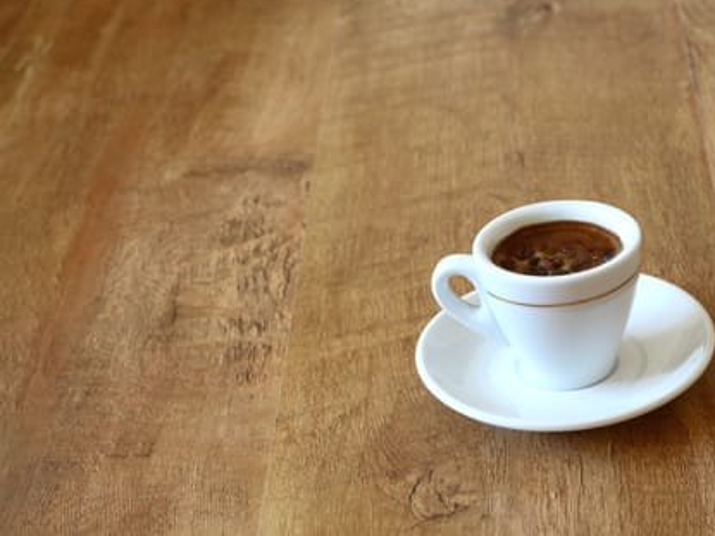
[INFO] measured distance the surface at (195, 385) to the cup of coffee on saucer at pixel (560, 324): 19 centimetres
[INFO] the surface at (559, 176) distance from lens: 103 centimetres
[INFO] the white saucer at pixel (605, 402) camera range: 81 centimetres
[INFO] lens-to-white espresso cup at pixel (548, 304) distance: 79 centimetres
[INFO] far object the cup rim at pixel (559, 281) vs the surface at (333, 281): The surface at (333, 281)
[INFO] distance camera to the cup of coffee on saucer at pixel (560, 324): 80 centimetres
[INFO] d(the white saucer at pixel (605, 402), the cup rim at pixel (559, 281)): 6 centimetres
